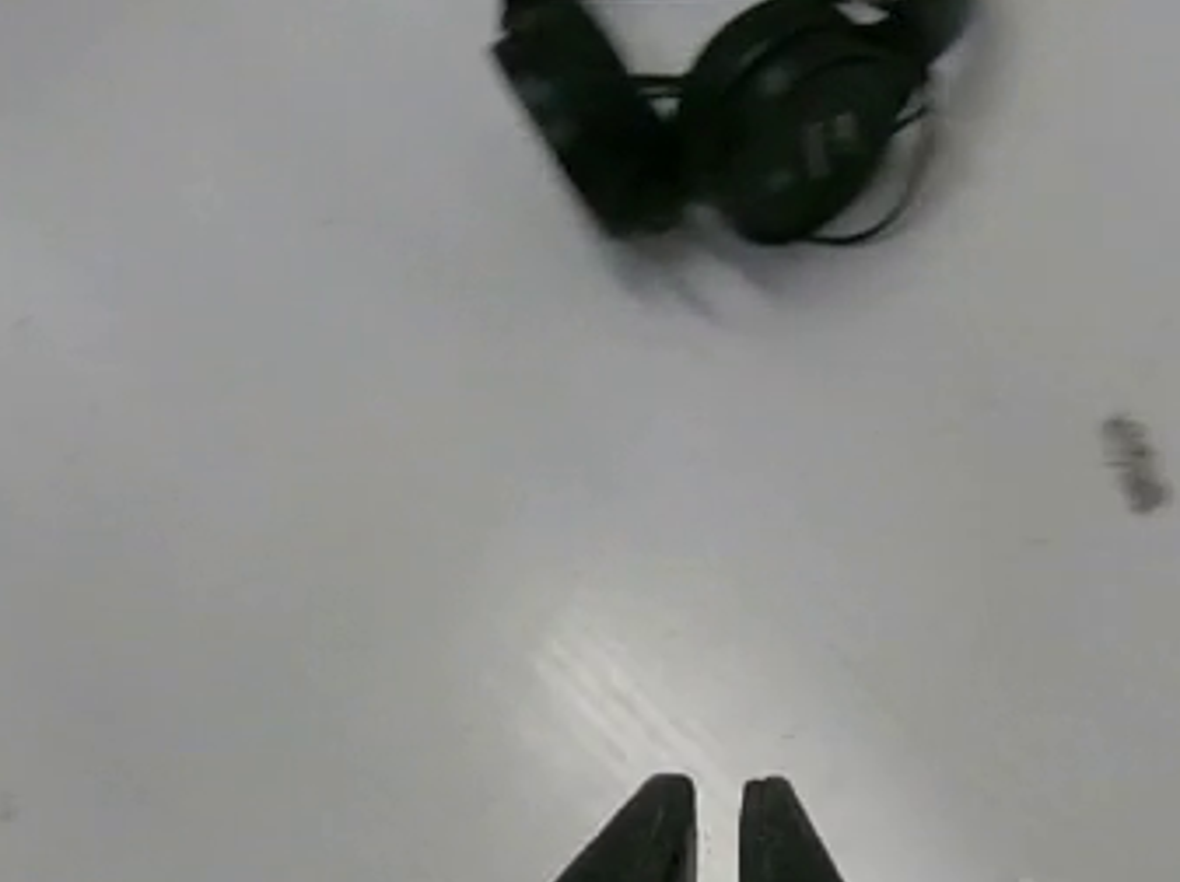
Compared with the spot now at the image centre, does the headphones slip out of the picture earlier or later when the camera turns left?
Earlier.
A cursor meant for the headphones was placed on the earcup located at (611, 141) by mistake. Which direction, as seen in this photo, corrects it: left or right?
Right.
